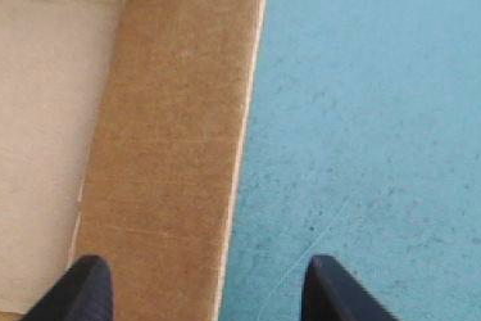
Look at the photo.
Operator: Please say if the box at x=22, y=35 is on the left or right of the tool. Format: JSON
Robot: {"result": "left"}
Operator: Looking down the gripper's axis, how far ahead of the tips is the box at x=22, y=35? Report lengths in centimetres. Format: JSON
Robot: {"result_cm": 23.8}
